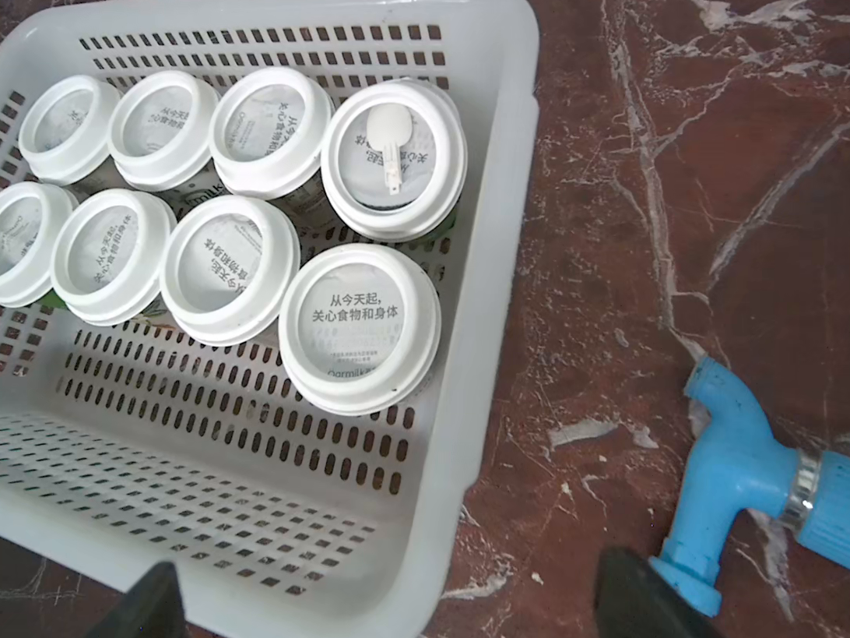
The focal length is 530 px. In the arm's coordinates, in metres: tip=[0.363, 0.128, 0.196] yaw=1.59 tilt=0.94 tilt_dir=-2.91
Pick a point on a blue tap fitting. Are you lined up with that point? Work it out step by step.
Blue tap fitting: pixel (785, 489)
Where the gripper would land if lowered vertically: (495, 556)
Gap right in the picture: about 0.118 m
Gap up in the picture: about 0.025 m
Picture right, in the arm's axes = (cos(yaw), sin(yaw)) = (cos(1.59), sin(1.59)) = (-0.019, 1.000)
Picture up, in the arm's axes = (-sin(yaw), cos(yaw)) = (-1.000, -0.019)
Move = gap right * picture right + gap up * picture up = 0.118 * (-0.019, 1.000) + 0.025 * (-1.000, -0.019) = (-0.027, 0.118) m
New position = tip + move = (0.363, 0.128) + (-0.027, 0.118) = (0.336, 0.246) m
Length of the move = sqrt((-0.027)^2 + 0.118^2) = 0.121 m
Lined up (within 0.02 m)? 0.121 >= 0.02, so no
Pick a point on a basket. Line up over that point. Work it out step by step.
Basket: pixel (504, 85)
Where the gripper would land if lowered vertically: (495, 556)
Gap right in the picture: about 0.028 m
Gap up in the picture: about 0.167 m
Picture right, in the arm's axes = (cos(yaw), sin(yaw)) = (cos(1.59), sin(1.59)) = (-0.019, 1.000)
Picture up, in the arm's axes = (-sin(yaw), cos(yaw)) = (-1.000, -0.019)
Move = gap right * picture right + gap up * picture up = 0.028 * (-0.019, 1.000) + 0.167 * (-1.000, -0.019) = (-0.168, 0.025) m
New position = tip + move = (0.363, 0.128) + (-0.168, 0.025) = (0.195, 0.153) m
Length of the move = sqrt((-0.168)^2 + 0.025^2) = 0.170 m
Already lined up (within 0.02 m)? 0.170 >= 0.02, so no
